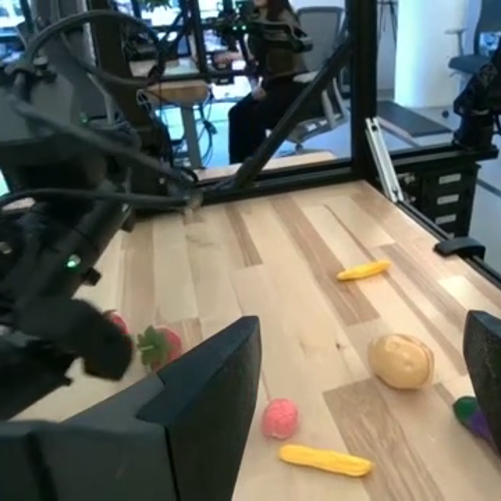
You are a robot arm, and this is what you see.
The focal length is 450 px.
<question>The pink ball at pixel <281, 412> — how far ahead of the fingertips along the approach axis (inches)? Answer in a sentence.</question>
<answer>The gripper's remaining advance to be level with the pink ball at pixel <281, 412> is 7.1in.</answer>
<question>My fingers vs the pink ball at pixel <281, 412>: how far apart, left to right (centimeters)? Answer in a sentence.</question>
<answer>The sideways correction needed to align the end effector with the pink ball at pixel <281, 412> is 3.9cm to the left.</answer>
